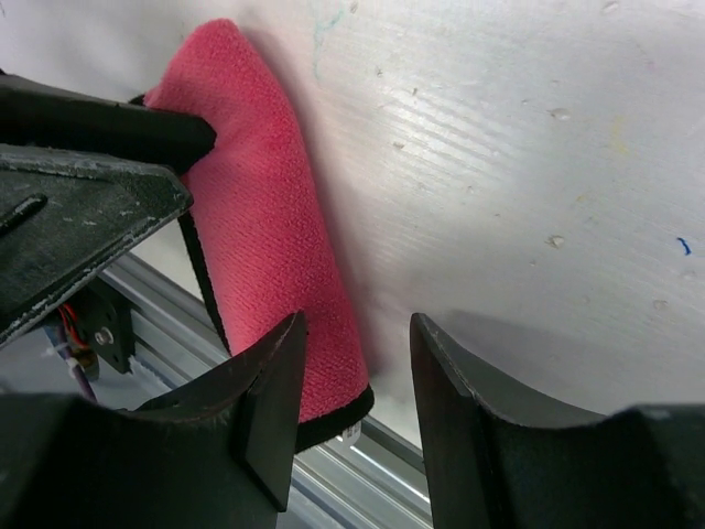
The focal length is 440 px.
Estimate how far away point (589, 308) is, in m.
0.129
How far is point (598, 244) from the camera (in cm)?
12.1
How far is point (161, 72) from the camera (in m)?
0.192
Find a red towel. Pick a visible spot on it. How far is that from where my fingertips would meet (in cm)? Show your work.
Where the fingertips would meet: pixel (357, 323), depth ≈ 14.9 cm
Red towel: pixel (266, 250), depth ≈ 15.4 cm
Ahead = object depth - fingertip depth = 15.4 - 14.9 = 0.5 cm
Right of the fingertips ≈ -3.2 cm
Down from the fingertips ≈ -2.5 cm
Straight-line distance = √(ahead² + right² + down²) = √(0.5² + (-3.2)² + (-2.5)²) = 4.1 cm
